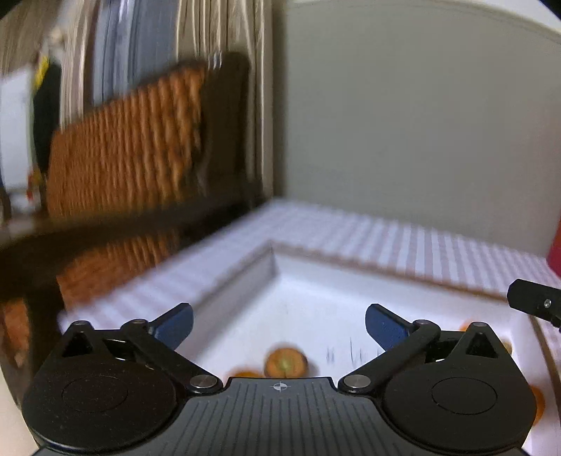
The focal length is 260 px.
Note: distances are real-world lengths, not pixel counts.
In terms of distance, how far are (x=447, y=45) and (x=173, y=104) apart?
64.2cm

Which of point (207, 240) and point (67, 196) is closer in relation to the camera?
point (207, 240)

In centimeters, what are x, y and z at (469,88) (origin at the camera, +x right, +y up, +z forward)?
(39.3, 31.6, 36.6)

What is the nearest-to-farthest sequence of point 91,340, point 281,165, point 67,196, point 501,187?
point 91,340
point 501,187
point 281,165
point 67,196

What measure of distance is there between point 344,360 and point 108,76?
6.526 feet

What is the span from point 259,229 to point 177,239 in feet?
0.61

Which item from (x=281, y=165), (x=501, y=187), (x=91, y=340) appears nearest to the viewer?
(x=91, y=340)

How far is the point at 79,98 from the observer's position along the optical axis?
3.641 feet

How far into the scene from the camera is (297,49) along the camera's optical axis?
0.52 m

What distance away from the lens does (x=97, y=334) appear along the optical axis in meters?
0.08

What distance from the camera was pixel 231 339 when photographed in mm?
230

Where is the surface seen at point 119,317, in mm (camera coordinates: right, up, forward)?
(-178, -85, 243)

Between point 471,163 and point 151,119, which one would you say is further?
point 151,119

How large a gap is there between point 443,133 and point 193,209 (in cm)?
52.2

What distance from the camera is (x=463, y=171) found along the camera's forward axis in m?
0.44

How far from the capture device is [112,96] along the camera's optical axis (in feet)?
2.61

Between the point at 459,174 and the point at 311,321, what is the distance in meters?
0.45

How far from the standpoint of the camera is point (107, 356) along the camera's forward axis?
0.202 ft

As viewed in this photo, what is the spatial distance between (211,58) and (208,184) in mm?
297

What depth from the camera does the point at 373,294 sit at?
10.67 inches

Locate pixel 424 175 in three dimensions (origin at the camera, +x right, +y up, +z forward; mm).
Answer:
(309, 140, 488)

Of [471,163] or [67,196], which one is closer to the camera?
[471,163]

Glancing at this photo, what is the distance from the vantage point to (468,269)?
34.1 centimetres
